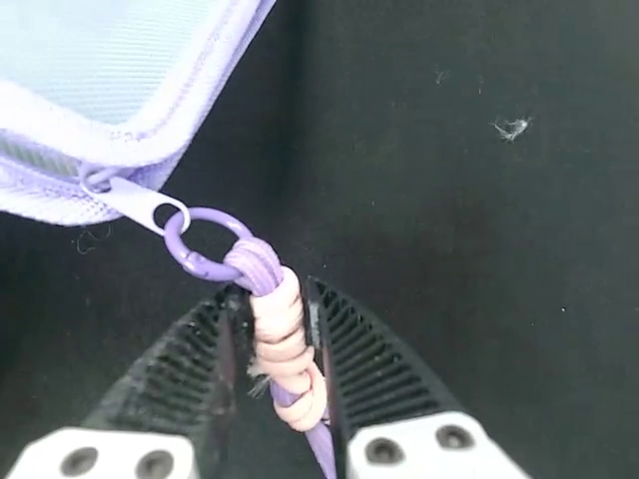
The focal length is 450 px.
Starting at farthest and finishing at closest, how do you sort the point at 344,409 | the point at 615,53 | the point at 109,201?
the point at 615,53 > the point at 109,201 > the point at 344,409

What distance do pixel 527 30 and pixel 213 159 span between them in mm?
206

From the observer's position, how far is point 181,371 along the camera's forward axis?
93 mm

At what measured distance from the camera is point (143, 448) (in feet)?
0.236

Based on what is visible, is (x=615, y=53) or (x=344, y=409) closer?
(x=344, y=409)

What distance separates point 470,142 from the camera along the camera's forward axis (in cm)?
25.4

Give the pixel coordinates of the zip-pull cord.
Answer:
(285, 349)

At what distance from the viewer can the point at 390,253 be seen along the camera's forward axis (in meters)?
0.232

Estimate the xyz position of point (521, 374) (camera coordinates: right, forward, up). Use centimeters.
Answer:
(11.1, 24.2, -7.5)

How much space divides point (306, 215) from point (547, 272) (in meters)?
0.142

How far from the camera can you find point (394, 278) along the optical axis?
0.231 m

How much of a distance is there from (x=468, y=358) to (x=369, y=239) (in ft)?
0.264

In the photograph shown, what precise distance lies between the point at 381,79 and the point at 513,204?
3.99 inches

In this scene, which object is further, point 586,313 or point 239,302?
point 586,313

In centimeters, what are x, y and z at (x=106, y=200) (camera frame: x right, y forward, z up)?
(-5.9, 13.0, 0.9)

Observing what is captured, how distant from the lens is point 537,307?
0.250m

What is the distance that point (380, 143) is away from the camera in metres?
0.239

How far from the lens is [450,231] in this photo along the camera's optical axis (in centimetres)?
24.3
